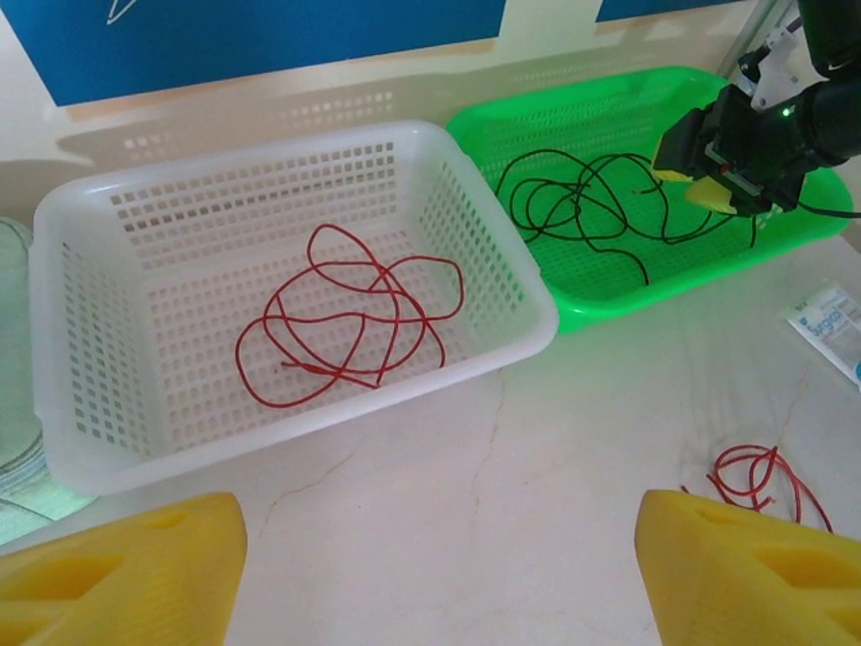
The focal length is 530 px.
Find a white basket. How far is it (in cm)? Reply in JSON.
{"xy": [81, 444], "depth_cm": 31.8}
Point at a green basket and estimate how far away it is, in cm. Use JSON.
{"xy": [606, 312], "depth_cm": 41.9}
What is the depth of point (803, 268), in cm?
59.7
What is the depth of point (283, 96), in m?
0.505
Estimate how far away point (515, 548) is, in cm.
40.7
